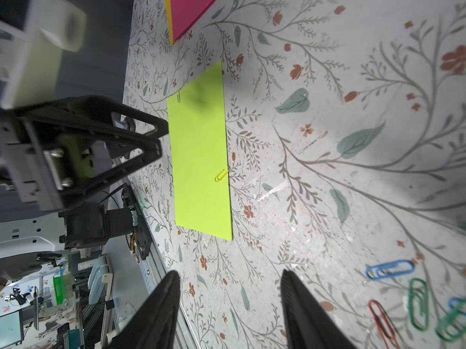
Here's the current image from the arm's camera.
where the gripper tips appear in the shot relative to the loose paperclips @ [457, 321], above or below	above
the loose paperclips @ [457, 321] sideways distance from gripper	12.1 cm right
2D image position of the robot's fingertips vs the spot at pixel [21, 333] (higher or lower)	higher
